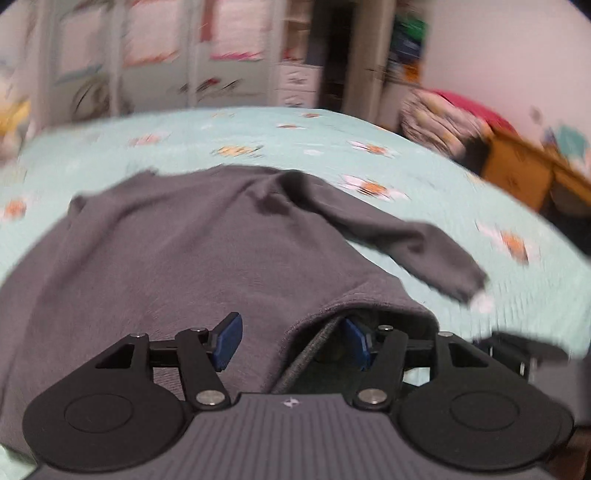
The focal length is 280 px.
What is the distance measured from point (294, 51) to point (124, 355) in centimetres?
277.4

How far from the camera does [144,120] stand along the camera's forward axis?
3.675 feet

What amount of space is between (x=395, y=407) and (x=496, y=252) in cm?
40.9

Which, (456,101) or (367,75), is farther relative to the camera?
(367,75)

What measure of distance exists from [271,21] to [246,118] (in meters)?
1.58

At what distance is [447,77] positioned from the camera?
1.75 meters

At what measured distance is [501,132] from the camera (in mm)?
1080

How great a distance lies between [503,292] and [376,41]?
2.79 metres

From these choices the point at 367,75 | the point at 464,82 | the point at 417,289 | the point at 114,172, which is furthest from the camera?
the point at 367,75

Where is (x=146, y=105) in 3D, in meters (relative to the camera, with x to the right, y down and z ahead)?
(-1.208, -1.203, 1.804)

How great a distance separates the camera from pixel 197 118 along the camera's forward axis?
1.03 m

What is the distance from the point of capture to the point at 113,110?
170.1cm

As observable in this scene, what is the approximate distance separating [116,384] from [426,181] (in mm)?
631

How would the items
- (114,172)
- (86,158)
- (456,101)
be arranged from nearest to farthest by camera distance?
(114,172), (86,158), (456,101)

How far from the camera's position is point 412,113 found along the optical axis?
1.52 metres

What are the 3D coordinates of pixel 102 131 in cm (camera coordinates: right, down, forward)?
(-96.2, -60.3, 104.5)

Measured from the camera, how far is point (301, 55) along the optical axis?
80.45 inches

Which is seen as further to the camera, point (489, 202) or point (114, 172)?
point (114, 172)

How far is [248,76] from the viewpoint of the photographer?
196.0 cm

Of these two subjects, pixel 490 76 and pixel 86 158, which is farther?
pixel 490 76

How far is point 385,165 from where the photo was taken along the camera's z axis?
1.993 feet

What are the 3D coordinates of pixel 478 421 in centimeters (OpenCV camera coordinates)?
(4.2, 3.9, 4.2)

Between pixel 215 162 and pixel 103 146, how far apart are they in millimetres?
588
